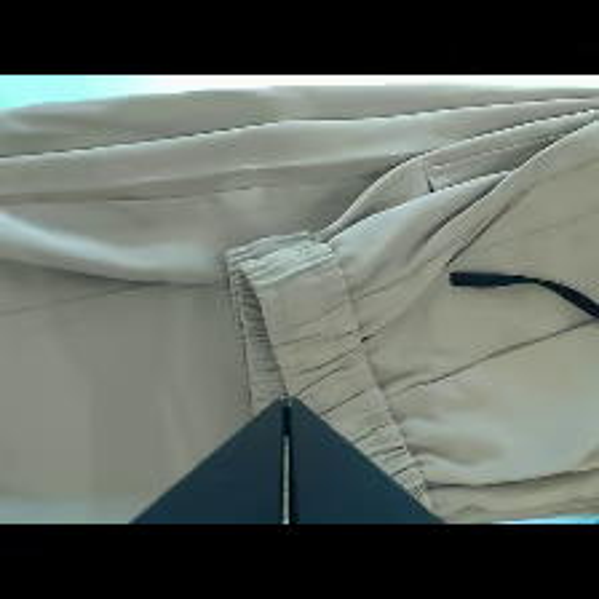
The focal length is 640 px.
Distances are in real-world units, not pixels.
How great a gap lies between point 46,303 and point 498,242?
0.26 metres

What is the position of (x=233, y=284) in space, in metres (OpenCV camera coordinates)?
(-0.025, -0.014, 0.357)

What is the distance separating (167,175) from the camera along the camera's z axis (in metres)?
0.37

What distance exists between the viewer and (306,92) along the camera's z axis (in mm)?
382

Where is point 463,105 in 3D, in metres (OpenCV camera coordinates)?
(0.111, -0.123, 0.388)

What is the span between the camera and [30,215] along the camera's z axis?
364 millimetres

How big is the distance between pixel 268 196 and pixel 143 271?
0.09 m

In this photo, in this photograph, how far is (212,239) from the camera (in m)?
0.37

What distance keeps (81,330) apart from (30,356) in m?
0.03

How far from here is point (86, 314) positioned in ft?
1.19

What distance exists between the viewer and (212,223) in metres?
0.37

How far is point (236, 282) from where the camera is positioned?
0.35 m

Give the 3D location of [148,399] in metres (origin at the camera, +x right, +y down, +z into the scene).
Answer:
(-0.073, 0.050, 0.359)

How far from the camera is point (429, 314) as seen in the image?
1.216 feet

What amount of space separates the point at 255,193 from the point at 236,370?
4.07 inches

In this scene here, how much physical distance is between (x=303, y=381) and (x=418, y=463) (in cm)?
7.8

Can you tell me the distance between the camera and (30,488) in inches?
13.79

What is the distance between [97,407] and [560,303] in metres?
0.27
